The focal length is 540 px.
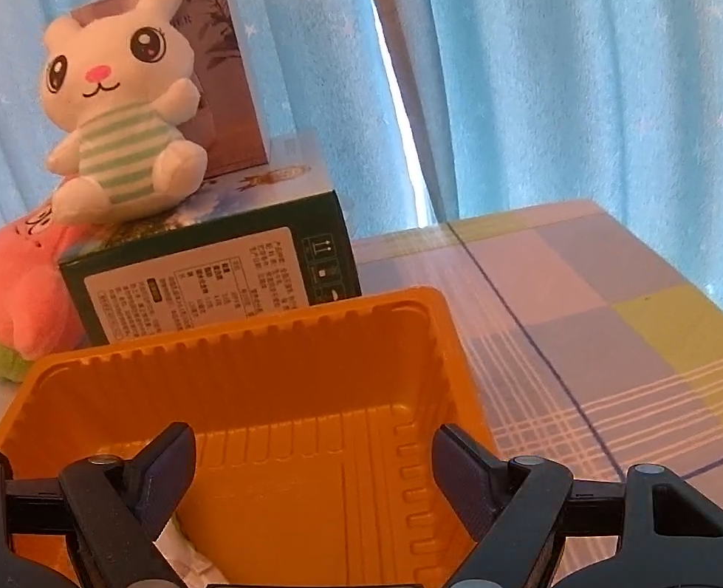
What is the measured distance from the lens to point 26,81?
0.66 meters

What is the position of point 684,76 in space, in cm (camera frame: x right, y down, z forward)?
(39.0, -25.7, 54.1)

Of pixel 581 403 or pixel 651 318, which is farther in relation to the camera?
pixel 651 318

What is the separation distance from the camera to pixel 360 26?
0.54 m

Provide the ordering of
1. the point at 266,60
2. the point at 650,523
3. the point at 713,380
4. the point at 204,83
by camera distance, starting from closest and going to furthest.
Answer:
1. the point at 650,523
2. the point at 713,380
3. the point at 204,83
4. the point at 266,60

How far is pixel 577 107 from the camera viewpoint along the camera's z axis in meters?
0.59

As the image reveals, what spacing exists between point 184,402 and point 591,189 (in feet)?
1.76

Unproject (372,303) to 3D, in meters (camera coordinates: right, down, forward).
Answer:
(0.006, 0.005, 0.320)

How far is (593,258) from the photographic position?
1.562 feet

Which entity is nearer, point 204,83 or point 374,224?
point 204,83

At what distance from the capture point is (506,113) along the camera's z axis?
2.094 ft

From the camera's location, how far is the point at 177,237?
1.161 feet

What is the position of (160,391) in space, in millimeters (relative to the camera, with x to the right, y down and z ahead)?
(-128, 63, 335)

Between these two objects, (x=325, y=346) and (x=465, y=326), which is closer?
(x=325, y=346)

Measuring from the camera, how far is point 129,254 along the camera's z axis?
13.95 inches

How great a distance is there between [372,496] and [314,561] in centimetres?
5.0

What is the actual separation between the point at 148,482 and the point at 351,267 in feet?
0.95

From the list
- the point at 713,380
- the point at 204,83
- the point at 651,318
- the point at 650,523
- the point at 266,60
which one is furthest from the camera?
the point at 266,60

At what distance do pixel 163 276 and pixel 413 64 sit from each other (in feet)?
1.19

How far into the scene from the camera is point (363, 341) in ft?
1.06

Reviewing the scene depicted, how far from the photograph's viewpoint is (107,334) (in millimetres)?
376

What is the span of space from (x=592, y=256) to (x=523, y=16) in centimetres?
30.2

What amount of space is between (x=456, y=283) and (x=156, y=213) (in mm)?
260
